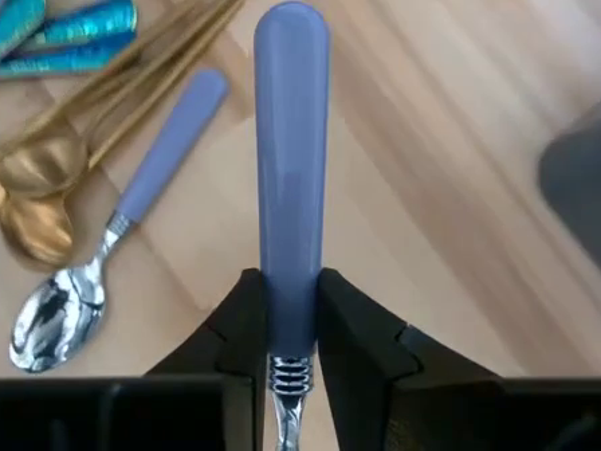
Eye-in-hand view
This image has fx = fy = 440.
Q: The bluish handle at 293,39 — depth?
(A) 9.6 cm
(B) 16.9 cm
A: (A)
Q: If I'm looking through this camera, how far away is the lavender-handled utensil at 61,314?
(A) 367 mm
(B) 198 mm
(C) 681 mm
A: (B)
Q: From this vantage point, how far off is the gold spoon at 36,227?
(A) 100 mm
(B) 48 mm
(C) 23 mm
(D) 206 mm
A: (D)
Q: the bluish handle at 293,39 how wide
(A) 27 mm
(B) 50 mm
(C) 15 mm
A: (C)
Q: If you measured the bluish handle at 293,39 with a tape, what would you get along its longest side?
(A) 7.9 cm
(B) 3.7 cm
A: (A)
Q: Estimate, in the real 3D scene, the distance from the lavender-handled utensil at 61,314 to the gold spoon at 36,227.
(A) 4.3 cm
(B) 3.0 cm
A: (A)
